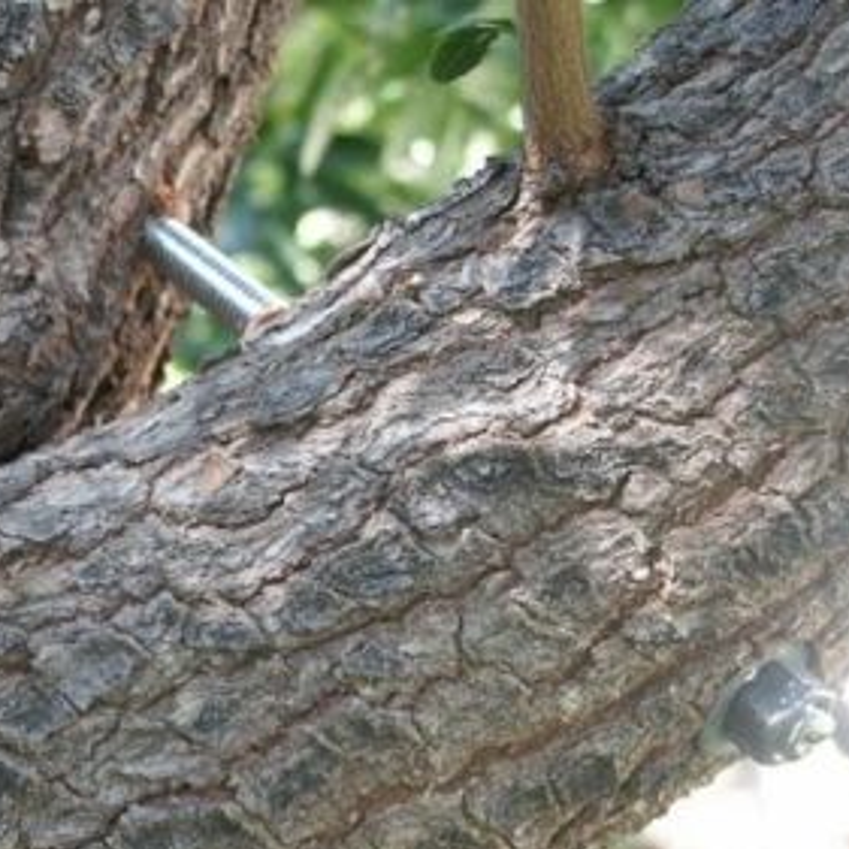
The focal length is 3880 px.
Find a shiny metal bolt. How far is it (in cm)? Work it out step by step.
Location: (206, 273)
Edges: (143, 225), (261, 315)
Size in pixels = sqrt((261 - 143)^2 + (315 - 225)^2) = 148 px
Real size: about 5.5 cm
Depth = focal length * real size / size in pixels = 3880 * 5.5 / 148 = 144.2 cm
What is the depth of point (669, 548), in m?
1.307
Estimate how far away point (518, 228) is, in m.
1.361
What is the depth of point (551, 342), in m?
1.333
